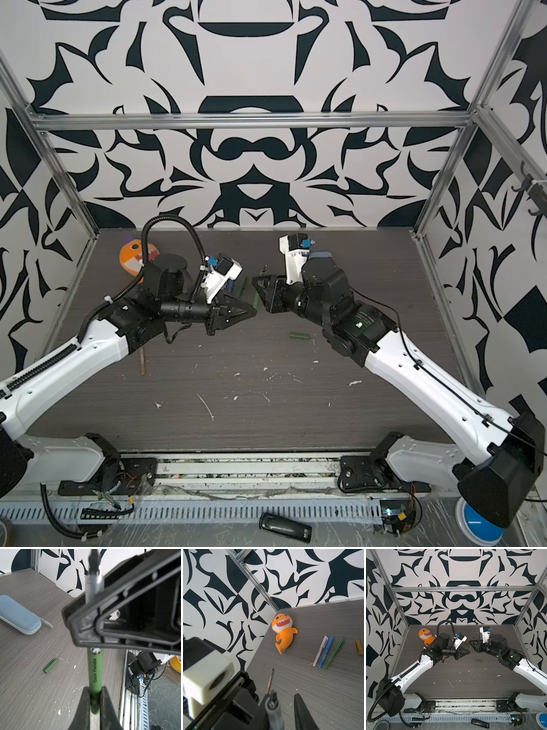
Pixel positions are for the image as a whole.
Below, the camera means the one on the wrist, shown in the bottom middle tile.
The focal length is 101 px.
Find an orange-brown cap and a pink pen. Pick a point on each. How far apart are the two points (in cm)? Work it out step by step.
Orange-brown cap: at (359, 646), depth ≈ 35.5 cm
Pink pen: at (320, 650), depth ≈ 43.4 cm
Offset in the image plane ≈ 10.8 cm
Depth offset = 43.4 - 35.5 = 7.9 cm
Straight-line distance = √(offset in the image plane² + depth offset²) = √(10.8² + 7.9²) = 13.4 cm
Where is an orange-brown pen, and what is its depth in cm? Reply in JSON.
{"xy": [270, 680], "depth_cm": 51.3}
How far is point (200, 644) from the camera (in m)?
0.090
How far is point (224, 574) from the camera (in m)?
0.604
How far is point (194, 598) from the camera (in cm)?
52.0
